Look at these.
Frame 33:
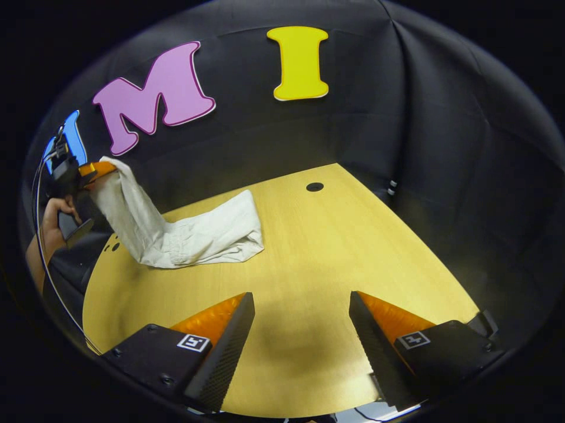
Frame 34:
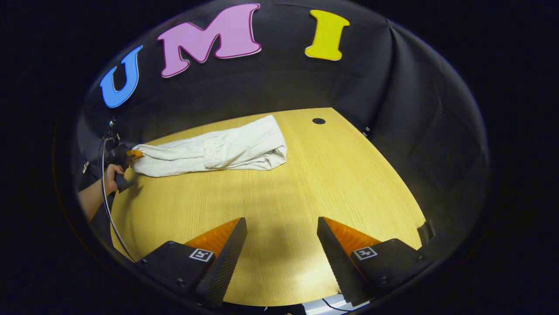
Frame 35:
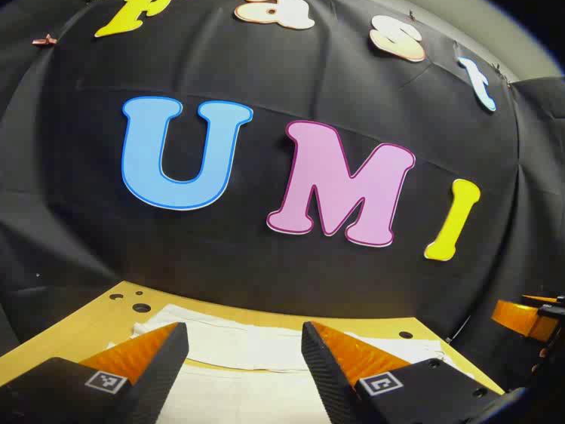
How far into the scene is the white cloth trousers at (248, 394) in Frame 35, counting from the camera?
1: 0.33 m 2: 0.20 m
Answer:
1: 0.33 m
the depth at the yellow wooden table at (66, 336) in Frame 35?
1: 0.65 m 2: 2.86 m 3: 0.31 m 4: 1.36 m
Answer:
3: 0.31 m
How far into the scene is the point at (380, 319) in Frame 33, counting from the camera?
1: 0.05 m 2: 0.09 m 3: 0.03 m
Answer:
2: 0.09 m
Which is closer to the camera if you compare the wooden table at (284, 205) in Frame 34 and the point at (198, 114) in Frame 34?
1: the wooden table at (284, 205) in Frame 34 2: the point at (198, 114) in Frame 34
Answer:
1: the wooden table at (284, 205) in Frame 34
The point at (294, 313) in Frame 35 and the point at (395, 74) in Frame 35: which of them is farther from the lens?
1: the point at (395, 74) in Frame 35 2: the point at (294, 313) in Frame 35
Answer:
2: the point at (294, 313) in Frame 35
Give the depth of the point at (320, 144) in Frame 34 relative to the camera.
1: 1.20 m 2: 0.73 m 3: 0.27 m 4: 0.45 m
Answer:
4: 0.45 m
